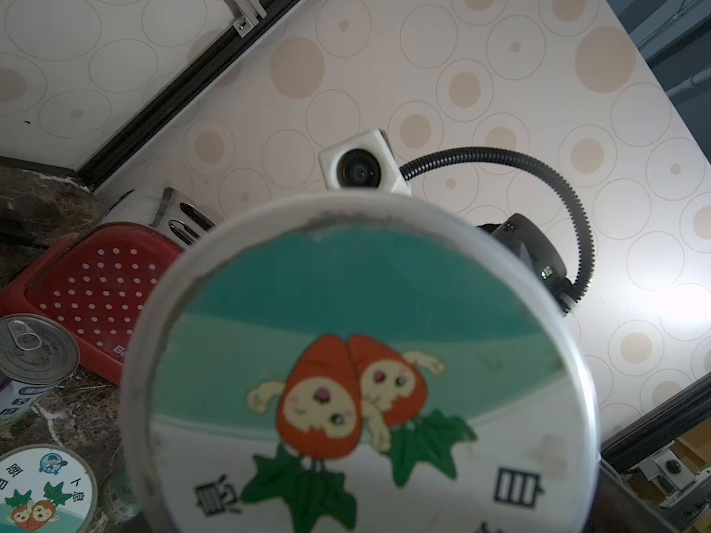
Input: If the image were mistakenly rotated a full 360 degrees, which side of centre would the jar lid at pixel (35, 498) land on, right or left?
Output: left
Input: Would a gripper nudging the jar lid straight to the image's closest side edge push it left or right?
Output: left
